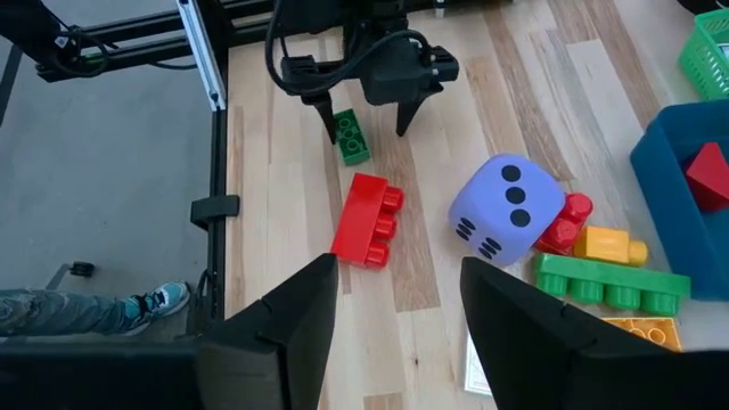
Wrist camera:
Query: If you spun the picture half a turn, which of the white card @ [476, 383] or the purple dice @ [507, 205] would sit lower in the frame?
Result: The purple dice
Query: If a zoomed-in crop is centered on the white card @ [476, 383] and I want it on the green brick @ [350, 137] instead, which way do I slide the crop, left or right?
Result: Left
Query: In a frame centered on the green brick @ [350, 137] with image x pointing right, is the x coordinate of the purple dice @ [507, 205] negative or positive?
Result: Positive
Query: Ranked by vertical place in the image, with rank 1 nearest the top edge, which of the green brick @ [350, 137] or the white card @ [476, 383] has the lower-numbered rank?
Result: The green brick
